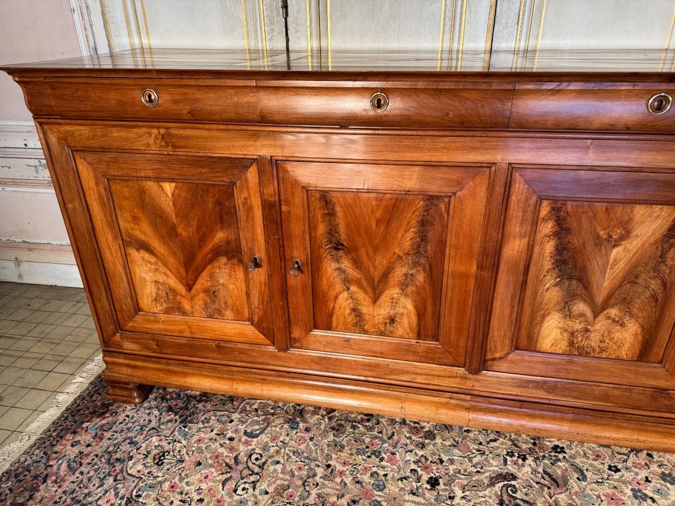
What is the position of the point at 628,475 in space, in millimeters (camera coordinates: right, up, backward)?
(670, -513, -1110)

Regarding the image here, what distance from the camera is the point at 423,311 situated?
1079 mm

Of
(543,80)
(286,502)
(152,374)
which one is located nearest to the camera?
(543,80)

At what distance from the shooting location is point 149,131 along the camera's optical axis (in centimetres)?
102

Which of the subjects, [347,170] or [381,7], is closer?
[347,170]

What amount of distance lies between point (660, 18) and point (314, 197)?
101 cm

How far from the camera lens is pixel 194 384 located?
4.23 ft

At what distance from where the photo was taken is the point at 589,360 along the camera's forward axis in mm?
1048

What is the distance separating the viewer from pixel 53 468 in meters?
1.16

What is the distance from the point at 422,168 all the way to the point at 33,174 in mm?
1545

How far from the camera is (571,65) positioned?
936 millimetres

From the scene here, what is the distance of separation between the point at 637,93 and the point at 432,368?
2.25 ft

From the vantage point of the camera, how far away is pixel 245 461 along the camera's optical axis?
117cm

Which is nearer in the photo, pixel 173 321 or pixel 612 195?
pixel 612 195

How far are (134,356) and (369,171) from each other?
0.83m

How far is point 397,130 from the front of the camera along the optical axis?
0.92 m

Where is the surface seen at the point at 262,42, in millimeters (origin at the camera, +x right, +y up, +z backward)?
(-220, 622, -1422)

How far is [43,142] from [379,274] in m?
0.82

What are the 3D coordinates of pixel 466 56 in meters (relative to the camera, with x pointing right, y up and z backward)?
(0.32, 0.48, -1.18)

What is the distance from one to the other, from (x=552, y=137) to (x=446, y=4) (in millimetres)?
626

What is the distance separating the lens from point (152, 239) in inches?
45.1

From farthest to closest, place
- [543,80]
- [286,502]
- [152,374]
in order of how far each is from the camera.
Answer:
[152,374]
[286,502]
[543,80]

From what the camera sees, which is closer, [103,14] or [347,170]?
[347,170]
